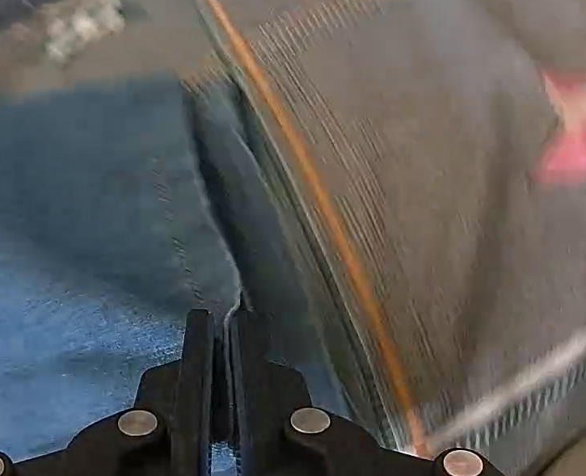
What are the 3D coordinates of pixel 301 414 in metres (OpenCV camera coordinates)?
(0.002, 0.031, 0.083)

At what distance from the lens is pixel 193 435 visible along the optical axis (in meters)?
0.079

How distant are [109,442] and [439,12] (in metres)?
0.241

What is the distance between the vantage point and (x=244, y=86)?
0.788 feet

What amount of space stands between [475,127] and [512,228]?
1.85 inches

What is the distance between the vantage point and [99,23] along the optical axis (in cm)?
31.5

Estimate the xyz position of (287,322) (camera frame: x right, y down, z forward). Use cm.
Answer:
(-0.2, 3.1, 18.2)

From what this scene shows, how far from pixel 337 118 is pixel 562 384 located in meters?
0.150

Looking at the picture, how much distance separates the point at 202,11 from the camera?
0.283 metres

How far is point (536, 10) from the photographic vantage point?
221mm

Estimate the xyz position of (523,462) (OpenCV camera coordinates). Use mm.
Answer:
(92, 87, 164)

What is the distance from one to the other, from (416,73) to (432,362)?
128 millimetres

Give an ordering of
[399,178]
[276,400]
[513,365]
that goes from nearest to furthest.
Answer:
[276,400] < [513,365] < [399,178]

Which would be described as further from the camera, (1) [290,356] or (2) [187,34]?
(2) [187,34]

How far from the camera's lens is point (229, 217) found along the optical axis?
0.198 meters

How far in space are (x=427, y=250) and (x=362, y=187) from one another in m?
0.038

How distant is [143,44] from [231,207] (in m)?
0.150

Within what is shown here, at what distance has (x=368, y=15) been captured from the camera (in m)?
0.242

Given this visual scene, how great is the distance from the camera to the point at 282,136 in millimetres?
221

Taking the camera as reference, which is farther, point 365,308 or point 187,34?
point 187,34

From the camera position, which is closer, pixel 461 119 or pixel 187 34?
pixel 461 119

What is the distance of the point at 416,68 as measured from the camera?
220mm

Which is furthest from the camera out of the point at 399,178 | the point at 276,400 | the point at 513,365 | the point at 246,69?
the point at 246,69
